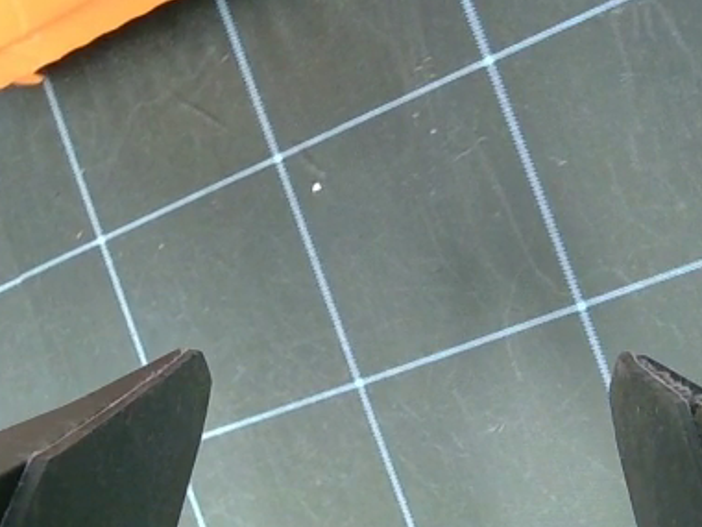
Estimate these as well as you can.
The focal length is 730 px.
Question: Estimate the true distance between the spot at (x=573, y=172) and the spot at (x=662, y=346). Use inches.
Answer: ~3.1 inches

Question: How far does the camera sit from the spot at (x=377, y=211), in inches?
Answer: ~12.5 inches

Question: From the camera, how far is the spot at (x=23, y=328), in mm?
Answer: ~390 millimeters

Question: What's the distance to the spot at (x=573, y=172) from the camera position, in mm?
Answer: ~287 millimeters

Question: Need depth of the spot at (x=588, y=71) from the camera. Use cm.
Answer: ~28.3 centimeters

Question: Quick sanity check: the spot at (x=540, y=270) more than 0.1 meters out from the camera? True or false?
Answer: true

